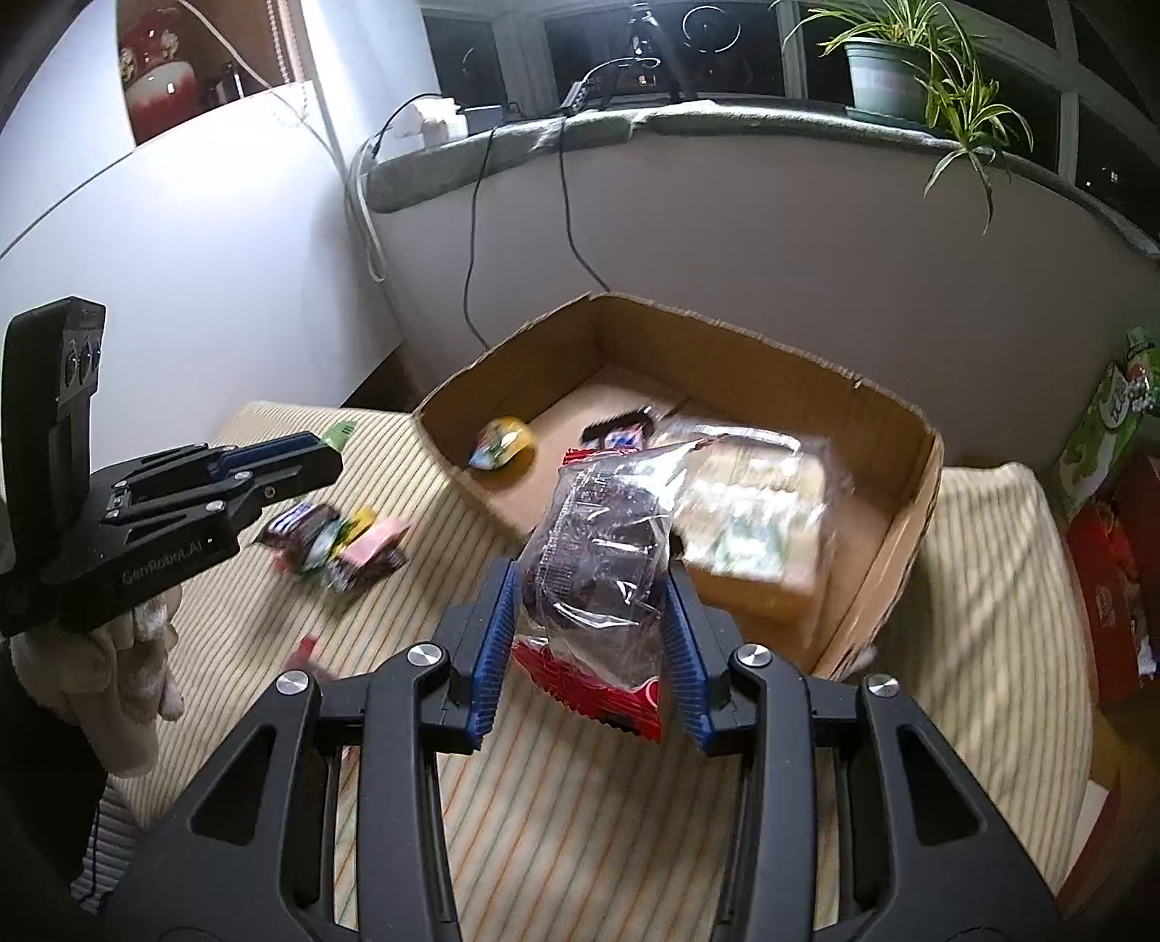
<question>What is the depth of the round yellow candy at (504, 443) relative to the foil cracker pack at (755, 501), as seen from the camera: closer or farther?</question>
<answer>farther</answer>
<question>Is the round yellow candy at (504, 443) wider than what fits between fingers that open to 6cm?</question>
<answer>no</answer>
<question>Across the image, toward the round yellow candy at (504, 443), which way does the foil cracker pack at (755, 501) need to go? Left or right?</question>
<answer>left</answer>
